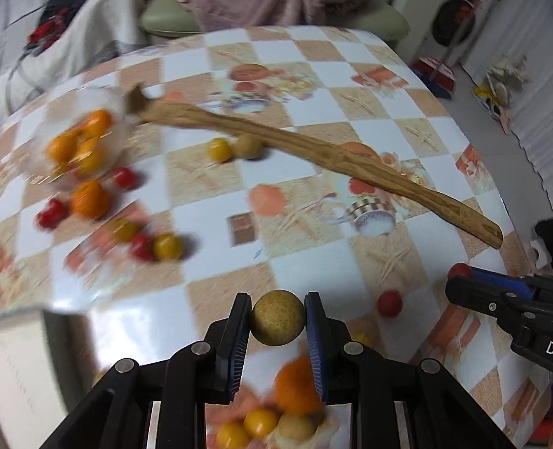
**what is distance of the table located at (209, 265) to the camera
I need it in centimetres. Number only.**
18.5

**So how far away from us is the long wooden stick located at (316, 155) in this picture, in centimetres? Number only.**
22.5

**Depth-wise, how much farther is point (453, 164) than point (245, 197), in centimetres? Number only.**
4.9

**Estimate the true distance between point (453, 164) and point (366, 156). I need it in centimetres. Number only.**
13.3

